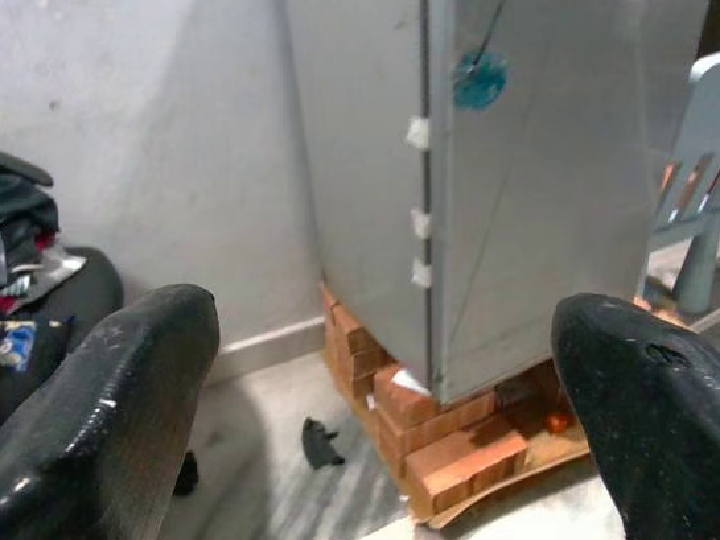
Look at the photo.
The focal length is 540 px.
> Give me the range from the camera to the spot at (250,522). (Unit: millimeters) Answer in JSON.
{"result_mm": 955}
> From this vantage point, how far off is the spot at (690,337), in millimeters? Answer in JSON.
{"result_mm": 76}
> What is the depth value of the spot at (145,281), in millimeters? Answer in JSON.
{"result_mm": 1066}
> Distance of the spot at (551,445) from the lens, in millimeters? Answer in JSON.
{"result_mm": 1020}
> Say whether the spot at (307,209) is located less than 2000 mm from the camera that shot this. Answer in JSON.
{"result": true}
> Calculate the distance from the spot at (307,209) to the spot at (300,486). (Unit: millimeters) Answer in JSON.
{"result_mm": 560}
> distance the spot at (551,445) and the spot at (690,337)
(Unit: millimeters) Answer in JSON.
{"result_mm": 1048}
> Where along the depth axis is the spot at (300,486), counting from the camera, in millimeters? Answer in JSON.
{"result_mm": 1007}
